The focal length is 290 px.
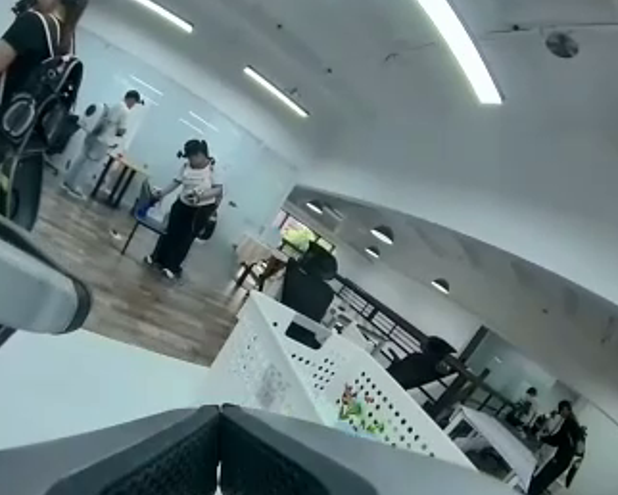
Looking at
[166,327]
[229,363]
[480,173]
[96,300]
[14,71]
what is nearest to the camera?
[229,363]

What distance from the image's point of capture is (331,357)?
0.474 m

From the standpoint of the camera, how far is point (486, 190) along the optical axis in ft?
10.468

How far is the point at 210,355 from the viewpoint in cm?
204.5

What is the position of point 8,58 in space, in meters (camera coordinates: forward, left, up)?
(0.664, 1.170, 0.848)

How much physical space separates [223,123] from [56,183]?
2956 millimetres

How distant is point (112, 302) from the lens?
170.6 cm

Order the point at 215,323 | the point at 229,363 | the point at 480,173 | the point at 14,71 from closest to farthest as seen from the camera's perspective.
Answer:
the point at 229,363 → the point at 14,71 → the point at 215,323 → the point at 480,173

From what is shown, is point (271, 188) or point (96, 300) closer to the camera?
point (96, 300)

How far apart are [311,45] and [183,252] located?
3464mm

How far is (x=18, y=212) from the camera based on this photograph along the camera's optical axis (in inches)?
32.97

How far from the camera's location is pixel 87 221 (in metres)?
2.610

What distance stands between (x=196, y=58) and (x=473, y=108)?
13.817 ft

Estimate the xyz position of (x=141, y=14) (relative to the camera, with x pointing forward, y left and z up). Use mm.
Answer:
(3539, 2489, 4002)

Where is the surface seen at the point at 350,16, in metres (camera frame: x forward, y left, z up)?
(3.019, -0.631, 2.688)

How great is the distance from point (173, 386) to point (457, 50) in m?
2.496

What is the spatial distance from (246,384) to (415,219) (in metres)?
3.849

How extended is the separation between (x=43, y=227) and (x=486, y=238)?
4292 millimetres

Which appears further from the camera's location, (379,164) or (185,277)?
(379,164)

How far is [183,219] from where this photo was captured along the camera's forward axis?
110.08 inches

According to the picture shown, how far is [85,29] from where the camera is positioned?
3.172m

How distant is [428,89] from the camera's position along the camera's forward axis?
3495mm

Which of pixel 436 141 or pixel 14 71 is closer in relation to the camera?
pixel 14 71
